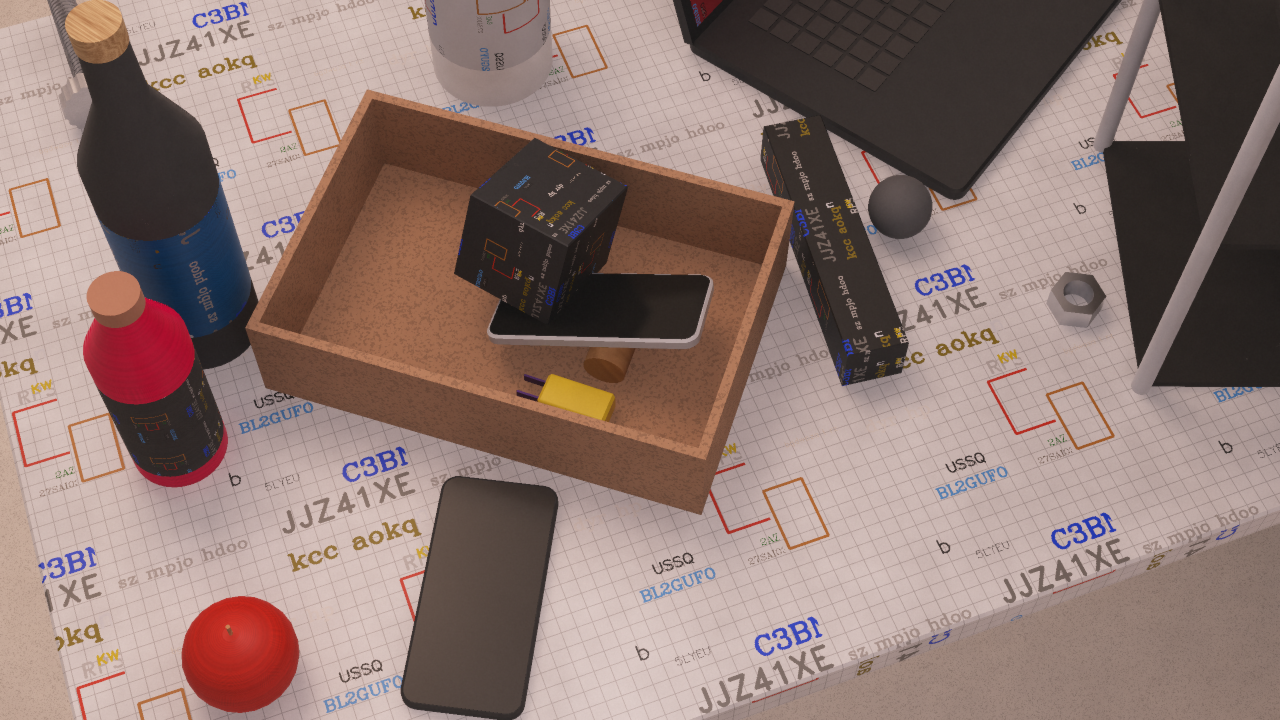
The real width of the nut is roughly 3.3 cm.
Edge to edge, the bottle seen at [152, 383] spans 6.0 cm.
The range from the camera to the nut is 125.1 cm.
